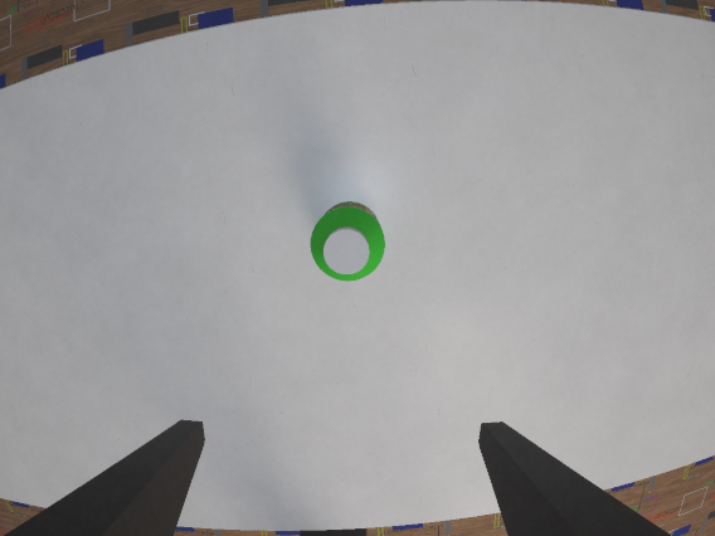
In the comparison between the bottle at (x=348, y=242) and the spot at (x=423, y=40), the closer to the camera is the bottle at (x=348, y=242).
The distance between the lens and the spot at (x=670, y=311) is 42.6cm.
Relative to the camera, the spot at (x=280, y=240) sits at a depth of 41.3cm.
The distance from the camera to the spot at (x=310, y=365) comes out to 43.6cm.
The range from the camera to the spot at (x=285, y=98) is 38.8cm.
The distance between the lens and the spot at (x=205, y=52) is 37.9cm.
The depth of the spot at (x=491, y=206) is 40.6cm.
